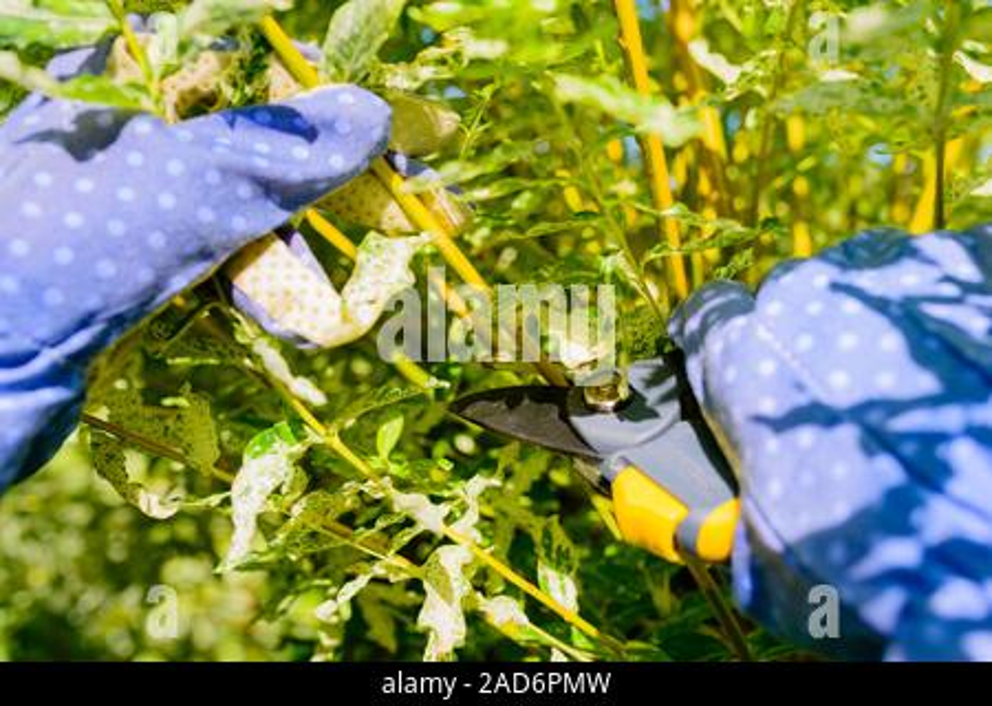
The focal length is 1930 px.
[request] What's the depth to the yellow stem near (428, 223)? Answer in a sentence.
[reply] The yellow stem near (428, 223) sits 65.0 cm from the camera.
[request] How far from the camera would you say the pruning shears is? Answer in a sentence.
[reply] Looking through the camera, the pruning shears are about 63.6 cm away.
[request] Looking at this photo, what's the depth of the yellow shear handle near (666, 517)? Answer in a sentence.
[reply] By my estimate, the yellow shear handle near (666, 517) is 61.4 cm from the camera.
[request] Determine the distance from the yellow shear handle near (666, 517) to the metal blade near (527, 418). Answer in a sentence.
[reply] The estimated distance from the metal blade near (527, 418) to the yellow shear handle near (666, 517) is 6.8 cm.
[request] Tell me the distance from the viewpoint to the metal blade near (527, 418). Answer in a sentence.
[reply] From the viewpoint of this photo, the metal blade near (527, 418) is 65.7 cm away.
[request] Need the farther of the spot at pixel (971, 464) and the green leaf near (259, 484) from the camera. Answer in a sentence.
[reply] Comparing how far the spot at pixel (971, 464) and the green leaf near (259, 484) are from the camera, the farther is the green leaf near (259, 484).
